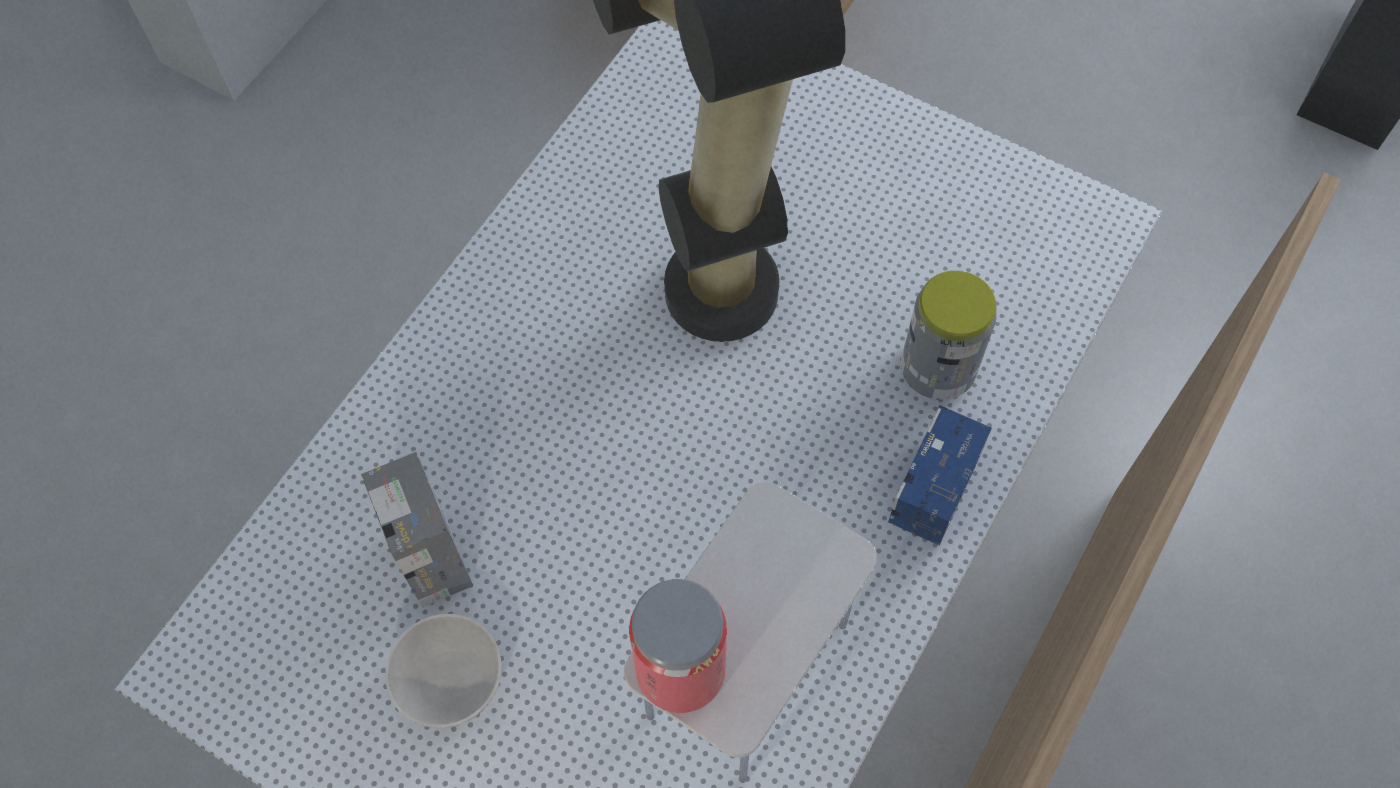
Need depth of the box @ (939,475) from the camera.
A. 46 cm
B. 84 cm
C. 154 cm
C

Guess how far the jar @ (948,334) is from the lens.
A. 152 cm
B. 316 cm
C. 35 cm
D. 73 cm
A

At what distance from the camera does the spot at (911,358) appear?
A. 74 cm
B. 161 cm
B

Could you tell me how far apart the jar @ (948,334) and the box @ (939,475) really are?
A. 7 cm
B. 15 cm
B

